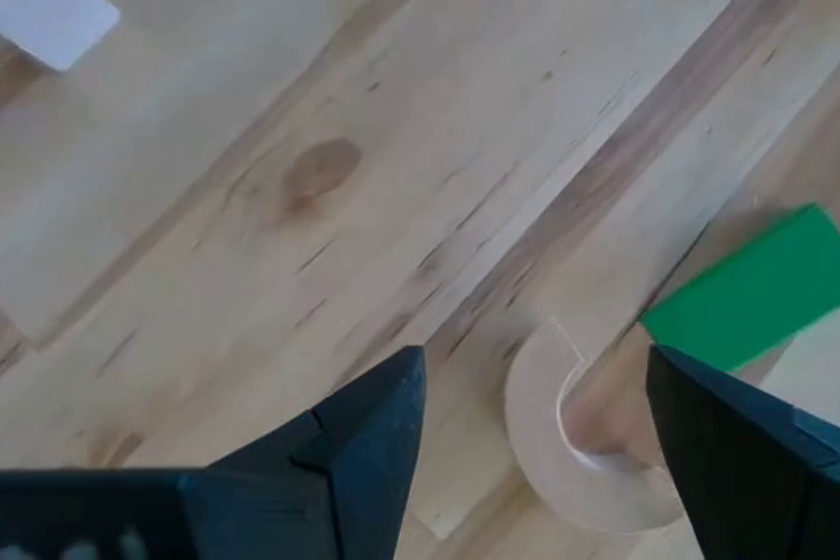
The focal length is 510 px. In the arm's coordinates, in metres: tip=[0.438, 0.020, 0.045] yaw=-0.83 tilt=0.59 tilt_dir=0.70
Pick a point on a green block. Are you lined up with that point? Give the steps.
Green block: at (795, 272)
Going straight down, the gripper lands at: (523, 375)
Error right in the picture ≈ 0.081 m
Error up in the picture ≈ 0.030 m
Picture right, in the arm's axes = (cos(yaw), sin(yaw)) = (cos(-0.83), sin(-0.83)) = (0.675, -0.738)
Picture up, in the arm's axes = (-sin(yaw), cos(yaw)) = (0.738, 0.675)
Move = error right · picture right + error up · picture up = 0.081 · (0.675, -0.738) + 0.030 · (0.738, 0.675) = (0.077, -0.040) m
Target = tip + move = (0.438, 0.020) + (0.077, -0.040) = (0.515, -0.020) m
Length of the move = √(0.077² + (-0.040)²) = 0.087 m
Lined up (within 0.02 m)? 0.087 ≥ 0.02, so no
